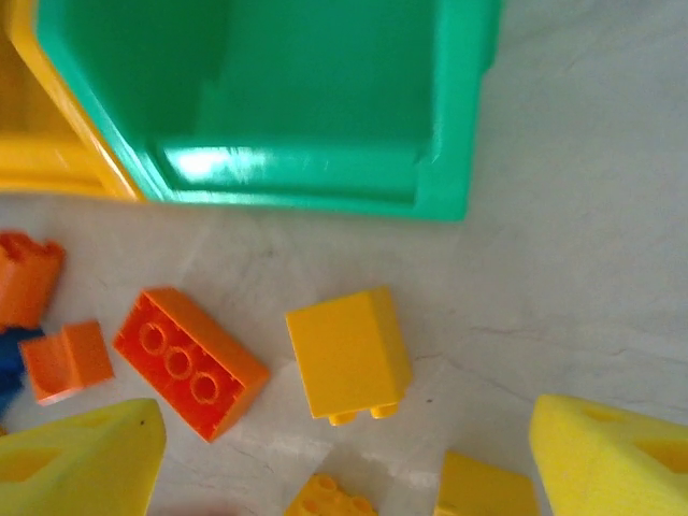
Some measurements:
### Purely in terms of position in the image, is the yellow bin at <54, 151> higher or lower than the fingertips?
higher

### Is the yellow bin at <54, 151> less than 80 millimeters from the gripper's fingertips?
no

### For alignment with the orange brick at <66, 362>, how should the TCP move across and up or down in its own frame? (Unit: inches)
left: 5.4 inches, down: 2.5 inches

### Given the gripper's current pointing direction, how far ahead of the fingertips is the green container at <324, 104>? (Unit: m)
0.115 meters

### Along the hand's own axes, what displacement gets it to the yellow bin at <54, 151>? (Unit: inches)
left: 4.4 inches, up: 1.5 inches, forward: 3.8 inches

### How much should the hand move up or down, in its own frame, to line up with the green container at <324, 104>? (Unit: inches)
up: 2.1 inches

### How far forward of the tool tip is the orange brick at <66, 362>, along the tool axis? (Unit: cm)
9.3 centimeters

